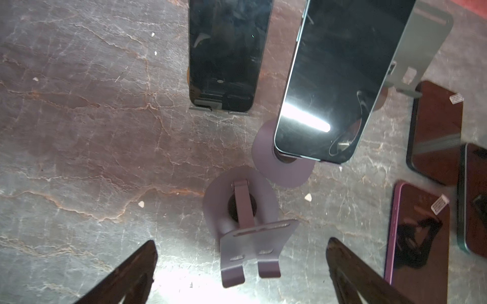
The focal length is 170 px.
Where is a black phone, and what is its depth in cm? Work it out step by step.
Location: (229, 24)
Edge pixels: (189, 55), (262, 56)
Size in the image = √((262 - 189)² + (56 - 55)²) = 73 px
Physical size ≈ 7.1 cm
Distance = focal length × physical size / size in the image = 170 × 7.1 / 73 = 16.5 cm
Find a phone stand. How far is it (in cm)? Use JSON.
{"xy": [254, 238], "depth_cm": 12.9}
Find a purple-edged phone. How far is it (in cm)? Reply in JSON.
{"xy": [416, 261], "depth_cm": 20.3}
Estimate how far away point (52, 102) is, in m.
0.198
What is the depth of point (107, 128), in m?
0.199
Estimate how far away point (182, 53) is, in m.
0.236
